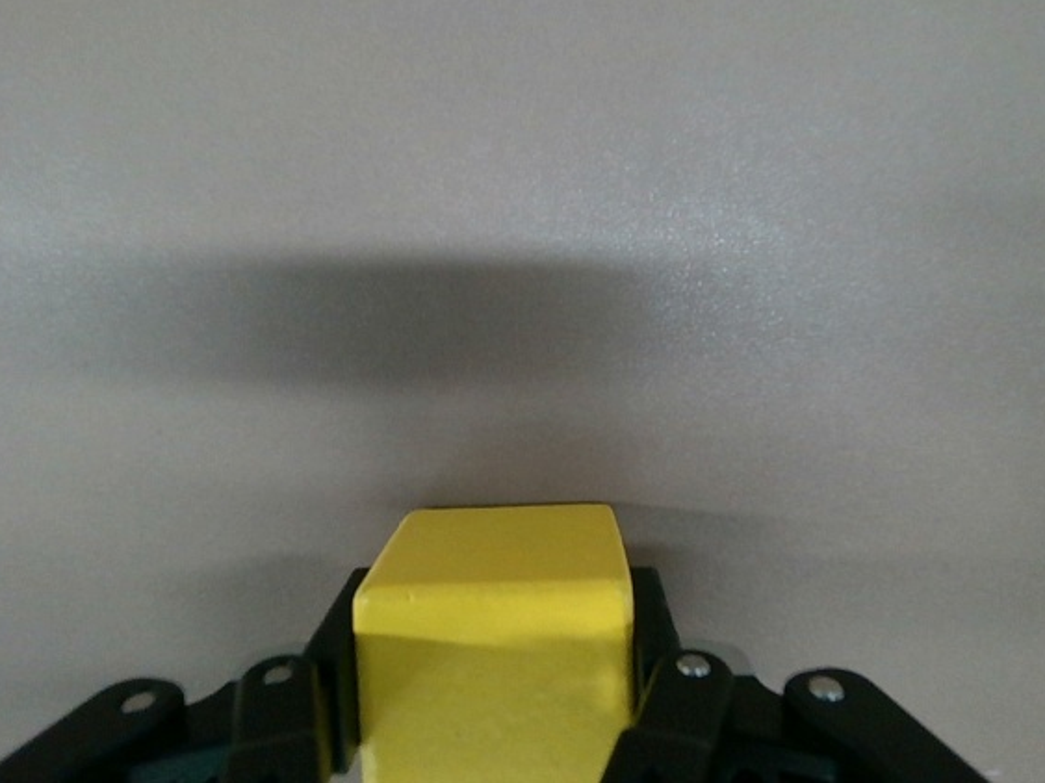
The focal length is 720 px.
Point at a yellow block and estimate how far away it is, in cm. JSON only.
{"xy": [492, 611], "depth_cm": 12.3}
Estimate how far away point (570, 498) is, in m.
0.17
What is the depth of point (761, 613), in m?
0.17
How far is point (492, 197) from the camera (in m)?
0.16
